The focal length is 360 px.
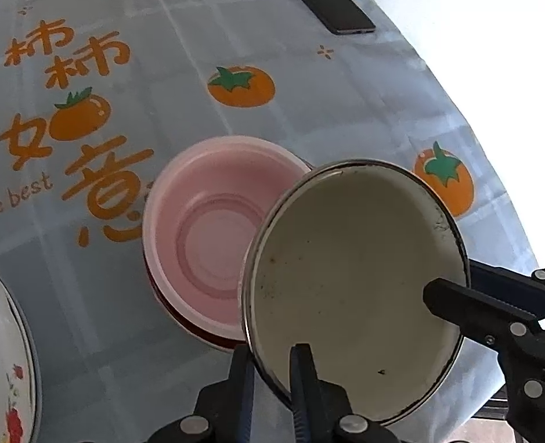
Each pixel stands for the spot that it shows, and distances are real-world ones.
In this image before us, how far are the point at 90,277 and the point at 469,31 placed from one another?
1525 mm

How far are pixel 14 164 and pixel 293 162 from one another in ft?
0.737

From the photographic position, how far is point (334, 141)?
1.048 ft

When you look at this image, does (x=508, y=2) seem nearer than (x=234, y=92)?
No

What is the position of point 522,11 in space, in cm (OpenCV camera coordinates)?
(88.5, -78.7, 87.9)

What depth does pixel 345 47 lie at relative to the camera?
0.377m

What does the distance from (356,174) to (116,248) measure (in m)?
0.177

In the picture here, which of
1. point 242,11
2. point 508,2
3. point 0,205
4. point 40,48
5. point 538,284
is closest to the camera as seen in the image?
point 538,284

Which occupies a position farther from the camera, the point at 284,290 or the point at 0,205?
the point at 0,205

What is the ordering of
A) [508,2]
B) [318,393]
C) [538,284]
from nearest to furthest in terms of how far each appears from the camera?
[318,393]
[538,284]
[508,2]

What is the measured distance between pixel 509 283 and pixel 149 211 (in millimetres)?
181

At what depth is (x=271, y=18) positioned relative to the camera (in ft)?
1.198

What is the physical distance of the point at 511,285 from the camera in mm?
134

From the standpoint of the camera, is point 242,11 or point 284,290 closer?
point 284,290

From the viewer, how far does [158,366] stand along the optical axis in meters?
0.217

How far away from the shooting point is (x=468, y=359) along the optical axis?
0.918 feet

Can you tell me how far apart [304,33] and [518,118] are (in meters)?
1.128

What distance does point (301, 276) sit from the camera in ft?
0.529

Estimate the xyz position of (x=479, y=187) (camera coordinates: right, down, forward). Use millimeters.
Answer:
(238, -45, 361)

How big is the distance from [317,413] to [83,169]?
0.821 ft

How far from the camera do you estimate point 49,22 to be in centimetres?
29.3

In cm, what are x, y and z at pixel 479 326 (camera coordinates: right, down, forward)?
(8.4, 4.0, 12.3)

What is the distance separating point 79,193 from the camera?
24.3 cm
